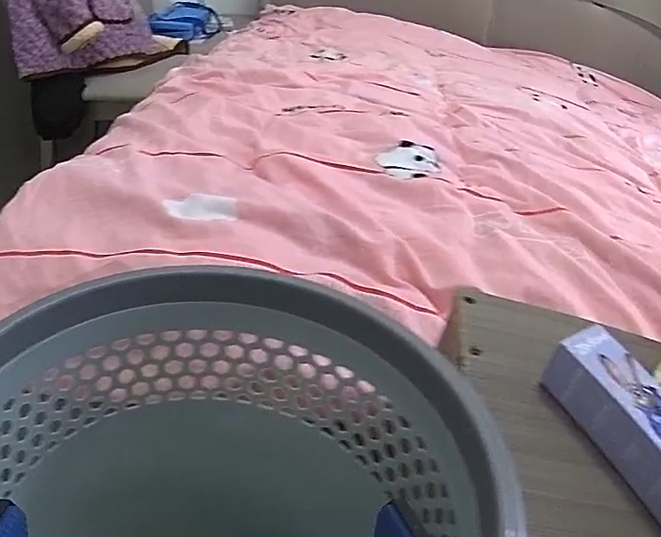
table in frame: true
